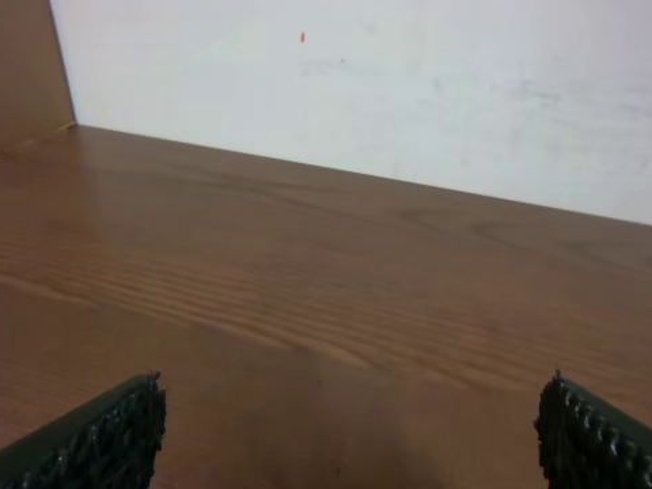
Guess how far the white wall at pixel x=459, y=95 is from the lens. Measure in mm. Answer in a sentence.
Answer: The camera is separated from the white wall at pixel x=459, y=95 by 541mm.
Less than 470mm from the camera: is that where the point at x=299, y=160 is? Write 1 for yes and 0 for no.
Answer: 0
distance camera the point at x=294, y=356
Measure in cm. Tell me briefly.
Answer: The point at x=294, y=356 is at a depth of 32.7cm.
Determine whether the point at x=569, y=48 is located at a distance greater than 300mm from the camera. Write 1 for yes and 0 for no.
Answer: 1
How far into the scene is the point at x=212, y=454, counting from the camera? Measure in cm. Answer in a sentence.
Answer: The distance from the camera to the point at x=212, y=454 is 25.9cm.
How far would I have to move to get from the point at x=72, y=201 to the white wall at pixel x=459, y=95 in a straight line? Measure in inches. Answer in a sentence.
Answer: Taking depth into account, the point at x=72, y=201 and the white wall at pixel x=459, y=95 are 18.4in apart.
